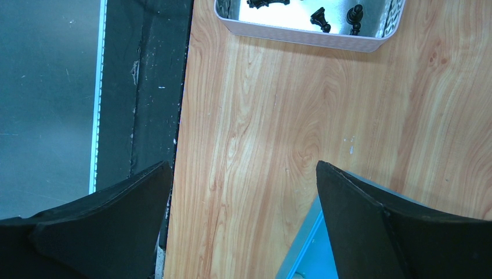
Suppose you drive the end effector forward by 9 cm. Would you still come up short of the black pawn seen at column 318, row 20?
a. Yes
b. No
a
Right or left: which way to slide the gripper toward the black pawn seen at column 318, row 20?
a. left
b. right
b
